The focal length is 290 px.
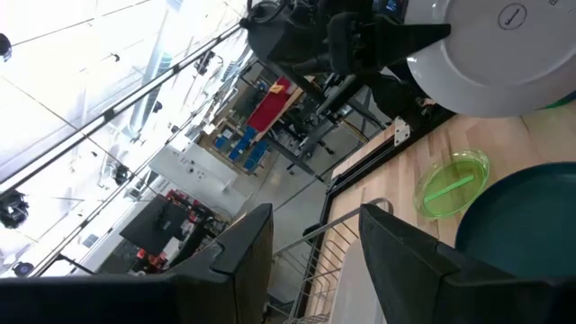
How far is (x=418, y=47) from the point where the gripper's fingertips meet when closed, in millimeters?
301

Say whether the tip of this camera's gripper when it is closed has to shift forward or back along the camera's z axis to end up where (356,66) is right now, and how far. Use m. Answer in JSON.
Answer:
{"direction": "forward", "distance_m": 0.225}

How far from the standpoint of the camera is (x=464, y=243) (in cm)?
40.7

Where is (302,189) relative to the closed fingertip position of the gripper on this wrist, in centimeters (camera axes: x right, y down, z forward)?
(15.3, 31.2, 380.3)

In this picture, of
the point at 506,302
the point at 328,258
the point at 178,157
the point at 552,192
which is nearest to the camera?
the point at 506,302

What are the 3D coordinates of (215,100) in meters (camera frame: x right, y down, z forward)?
(-1.305, -1.119, 5.066)

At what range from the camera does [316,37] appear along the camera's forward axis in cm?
38.1

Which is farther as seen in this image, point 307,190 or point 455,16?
point 307,190

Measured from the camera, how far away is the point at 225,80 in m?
5.070

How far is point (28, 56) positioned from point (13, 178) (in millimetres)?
1318

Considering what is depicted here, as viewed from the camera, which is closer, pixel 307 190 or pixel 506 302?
pixel 506 302

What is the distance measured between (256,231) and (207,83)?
17.431ft

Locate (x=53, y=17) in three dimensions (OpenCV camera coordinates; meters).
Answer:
(-2.383, -1.479, 2.902)

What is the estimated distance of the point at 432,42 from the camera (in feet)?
1.068

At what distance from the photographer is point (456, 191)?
1.710ft

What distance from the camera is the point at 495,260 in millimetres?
372

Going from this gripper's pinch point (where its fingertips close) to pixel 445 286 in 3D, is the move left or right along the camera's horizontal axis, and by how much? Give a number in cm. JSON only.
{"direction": "right", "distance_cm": 2.1}

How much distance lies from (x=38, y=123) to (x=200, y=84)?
7.731ft

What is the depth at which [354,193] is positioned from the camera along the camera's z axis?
84.8 cm

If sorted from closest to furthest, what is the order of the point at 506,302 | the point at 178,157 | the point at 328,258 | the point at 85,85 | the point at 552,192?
the point at 506,302 → the point at 552,192 → the point at 328,258 → the point at 85,85 → the point at 178,157

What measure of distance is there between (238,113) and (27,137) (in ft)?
8.777

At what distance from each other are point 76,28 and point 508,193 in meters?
4.116

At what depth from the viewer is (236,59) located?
5.036m

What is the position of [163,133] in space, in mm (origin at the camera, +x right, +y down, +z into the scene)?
(-2080, -508, 4751)

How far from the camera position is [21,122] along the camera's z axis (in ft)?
9.855

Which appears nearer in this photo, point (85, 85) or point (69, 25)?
point (69, 25)

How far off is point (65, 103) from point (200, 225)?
2.202 meters
